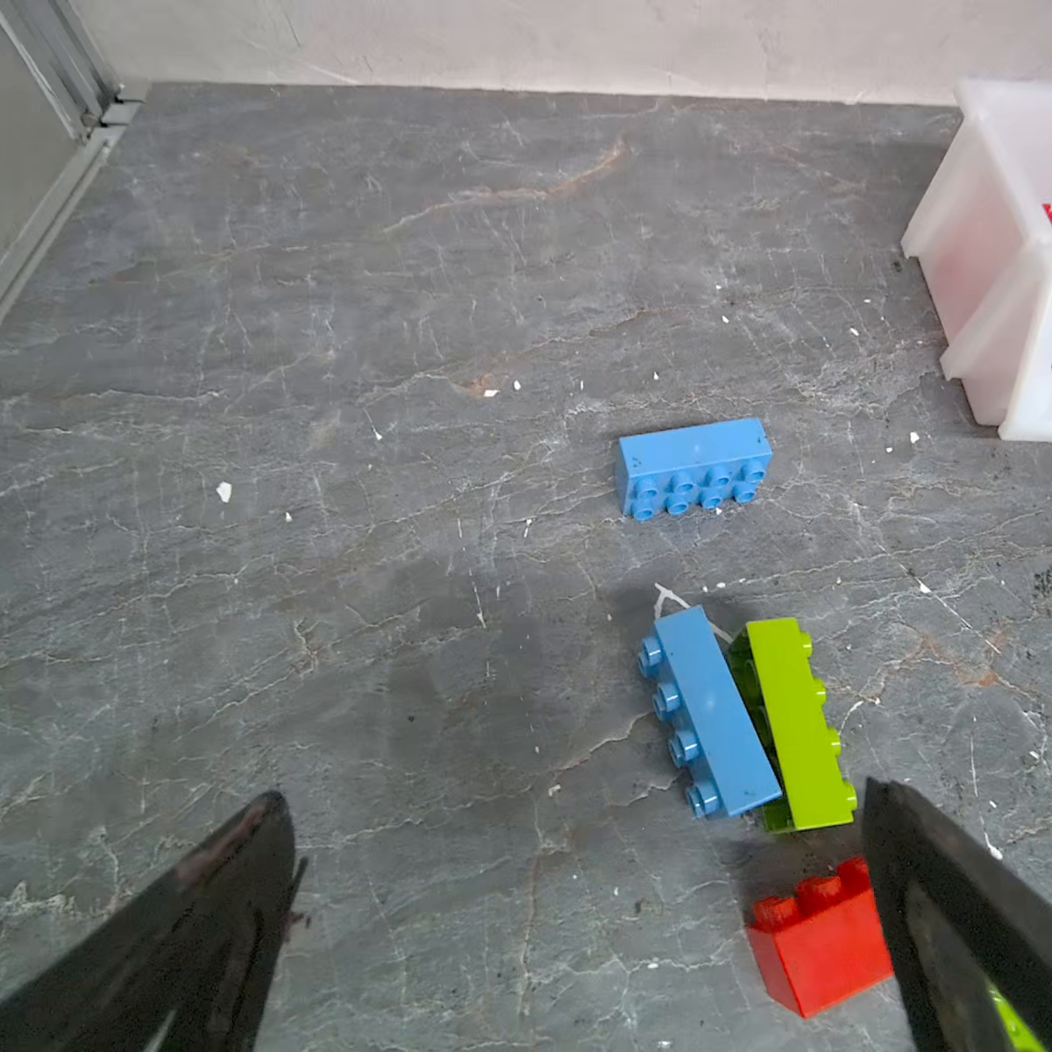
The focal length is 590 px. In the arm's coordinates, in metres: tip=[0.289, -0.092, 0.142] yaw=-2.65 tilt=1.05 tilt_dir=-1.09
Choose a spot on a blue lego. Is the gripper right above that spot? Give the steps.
Blue lego: pixel (714, 742)
Where the gripper would land: (575, 877)
Offset right in the picture ~ 0.045 m
Offset up in the picture ~ 0.034 m
Picture right, in the arm's axes = (cos(yaw), sin(yaw)) = (cos(-2.65), sin(-2.65)) = (-0.882, -0.472)
Picture up, in the arm's axes = (-sin(yaw), cos(yaw)) = (0.472, -0.882)
Move = offset right * picture right + offset up * picture up = 0.045 * (-0.882, -0.472) + 0.034 * (0.472, -0.882) = (-0.024, -0.051) m
Goal = tip + move = (0.289, -0.092) + (-0.024, -0.051) = (0.265, -0.143) m
Length of the move = sqrt((-0.024)**2 + (-0.051)**2) = 0.056 m
Lined up (within 0.02 m)? 0.056 >= 0.02, so no
